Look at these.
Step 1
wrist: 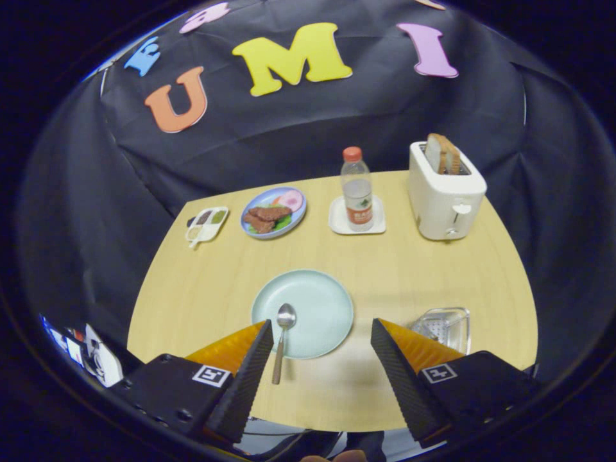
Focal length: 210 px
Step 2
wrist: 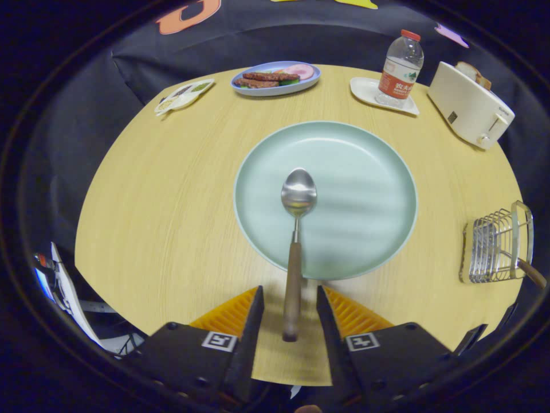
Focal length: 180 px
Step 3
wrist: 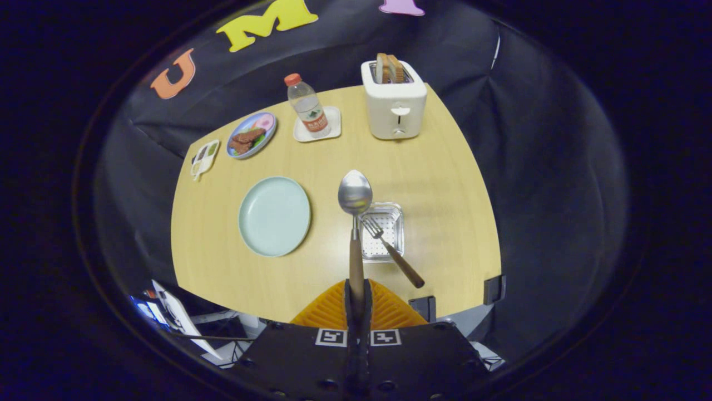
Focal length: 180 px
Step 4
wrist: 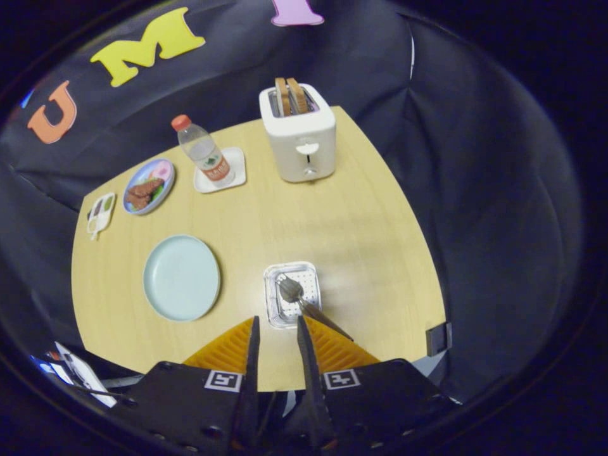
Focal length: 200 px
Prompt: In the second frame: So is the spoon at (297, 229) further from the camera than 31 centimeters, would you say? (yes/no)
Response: No.

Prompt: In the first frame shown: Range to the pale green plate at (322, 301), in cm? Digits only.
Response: 37.0

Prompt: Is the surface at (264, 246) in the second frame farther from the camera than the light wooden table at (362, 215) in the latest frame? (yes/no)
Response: No.

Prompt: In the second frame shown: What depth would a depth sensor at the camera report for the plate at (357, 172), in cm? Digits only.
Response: 20.2

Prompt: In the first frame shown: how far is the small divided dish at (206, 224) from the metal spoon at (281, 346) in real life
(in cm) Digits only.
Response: 50.7

